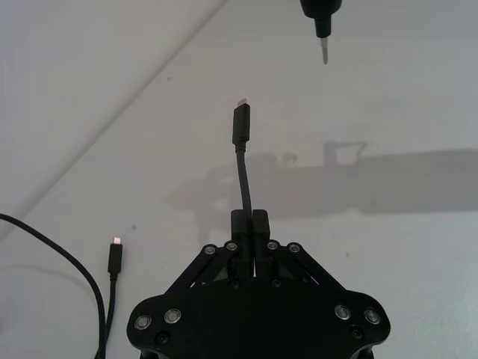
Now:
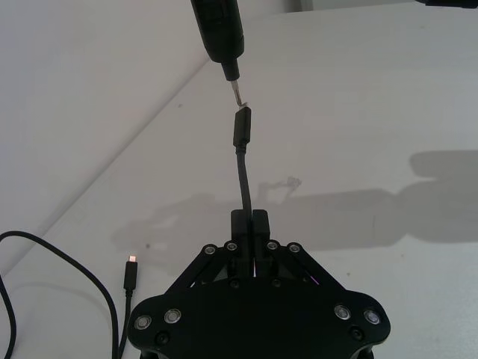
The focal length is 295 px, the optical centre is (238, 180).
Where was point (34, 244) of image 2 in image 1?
[14, 227]
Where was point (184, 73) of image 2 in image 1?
[173, 45]
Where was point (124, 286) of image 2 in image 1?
[108, 270]
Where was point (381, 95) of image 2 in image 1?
[383, 65]
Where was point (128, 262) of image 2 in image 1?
[112, 245]
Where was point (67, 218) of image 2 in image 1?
[49, 198]
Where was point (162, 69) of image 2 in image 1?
[149, 40]
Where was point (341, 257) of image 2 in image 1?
[339, 237]
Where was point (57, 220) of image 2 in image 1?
[38, 201]
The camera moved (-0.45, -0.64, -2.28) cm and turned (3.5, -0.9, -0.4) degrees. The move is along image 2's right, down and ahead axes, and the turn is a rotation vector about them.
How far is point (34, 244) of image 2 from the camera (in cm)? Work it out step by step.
In image 1: (14, 227)
Lens distortion: small
Without the rotation = (14, 227) rotated by (-3.5, 0.9, 0.4) degrees = (18, 243)
Disparity in x = 18 - 34 = -16 px
Pixels from centre = 18 - 238 = -220 px
Depth = (focal length * move right - pixels from centre * move ahead) / disparity = (295 * (-0.45) - (-220) * (-2.28)) / (-16) = (-132.75 - 501.6) / (-16) = -634.35 / (-16) = 39.6 cm
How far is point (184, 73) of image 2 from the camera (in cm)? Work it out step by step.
In image 1: (173, 45)
Lens distortion: small
Without the rotation = (173, 45) rotated by (-3.5, 0.9, 0.4) degrees = (180, 66)
Disparity in y = 66 - 73 = -7 px, too small to triangulate
Depth: about 62.3 cm
